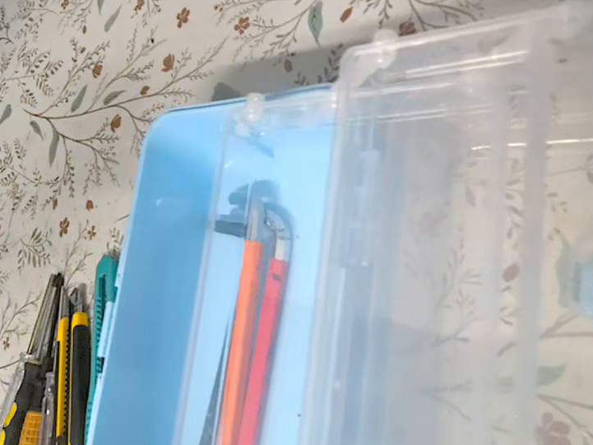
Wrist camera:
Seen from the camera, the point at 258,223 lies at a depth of 35.7 centimetres.
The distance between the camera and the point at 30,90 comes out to 59.4 centimetres.
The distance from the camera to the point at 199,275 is 38.7 centimetres.
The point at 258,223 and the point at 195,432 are 13.5 centimetres apart.
